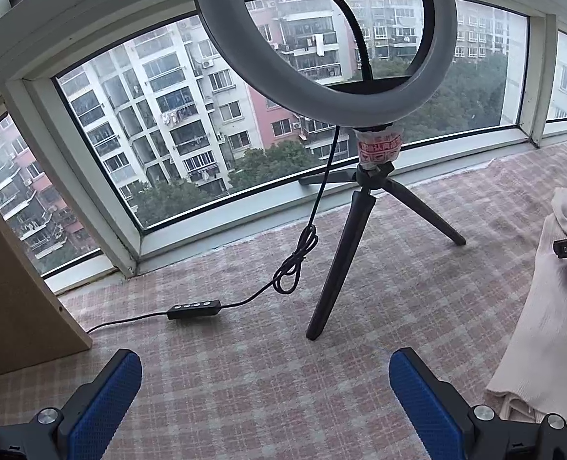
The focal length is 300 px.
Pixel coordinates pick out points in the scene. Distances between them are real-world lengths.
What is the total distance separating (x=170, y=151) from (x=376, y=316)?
342 mm

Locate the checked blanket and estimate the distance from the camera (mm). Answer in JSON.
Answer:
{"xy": [251, 400], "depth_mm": 262}

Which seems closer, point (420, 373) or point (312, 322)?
point (420, 373)

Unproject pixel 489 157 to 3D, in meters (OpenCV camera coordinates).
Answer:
(0.417, -0.156, 0.486)

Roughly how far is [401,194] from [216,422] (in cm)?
30.8

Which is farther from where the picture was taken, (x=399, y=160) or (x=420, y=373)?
(x=399, y=160)

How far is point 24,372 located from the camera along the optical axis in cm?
30.4

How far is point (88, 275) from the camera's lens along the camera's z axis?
0.418m

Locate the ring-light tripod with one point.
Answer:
[348, 244]

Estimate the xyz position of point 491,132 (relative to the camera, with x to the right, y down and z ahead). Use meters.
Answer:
(0.463, -0.228, 0.521)

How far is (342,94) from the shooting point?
217 millimetres

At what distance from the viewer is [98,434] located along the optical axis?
0.197ft

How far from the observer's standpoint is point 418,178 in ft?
1.527

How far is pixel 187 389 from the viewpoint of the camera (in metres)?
0.277

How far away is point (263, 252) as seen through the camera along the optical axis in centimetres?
40.3

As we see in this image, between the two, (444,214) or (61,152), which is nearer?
(61,152)

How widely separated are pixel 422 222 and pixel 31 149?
52.4cm

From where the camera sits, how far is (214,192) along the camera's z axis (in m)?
0.453

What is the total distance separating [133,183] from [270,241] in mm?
219
